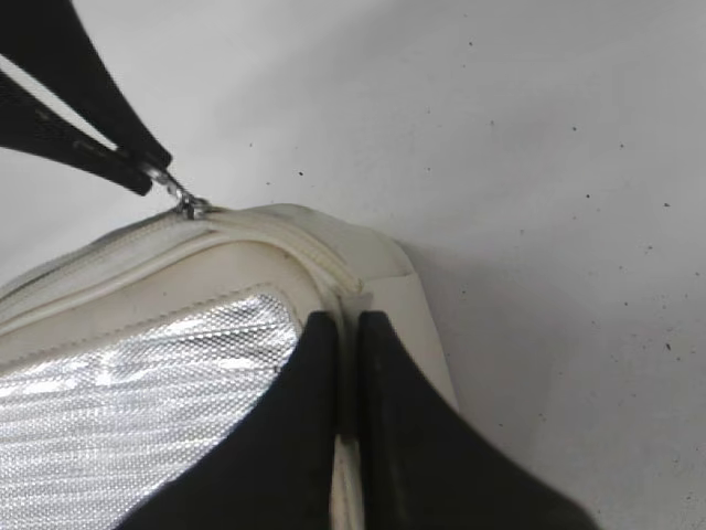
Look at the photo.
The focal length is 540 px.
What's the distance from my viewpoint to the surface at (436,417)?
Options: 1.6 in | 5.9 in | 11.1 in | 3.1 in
3.1 in

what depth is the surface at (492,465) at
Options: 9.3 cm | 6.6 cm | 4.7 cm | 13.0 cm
6.6 cm

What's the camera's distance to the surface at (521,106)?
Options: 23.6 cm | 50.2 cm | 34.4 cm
23.6 cm

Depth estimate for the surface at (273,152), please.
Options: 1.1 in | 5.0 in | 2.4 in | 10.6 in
10.6 in

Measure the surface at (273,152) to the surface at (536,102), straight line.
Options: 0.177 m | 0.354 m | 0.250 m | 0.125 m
0.125 m

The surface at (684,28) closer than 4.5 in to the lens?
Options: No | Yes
No

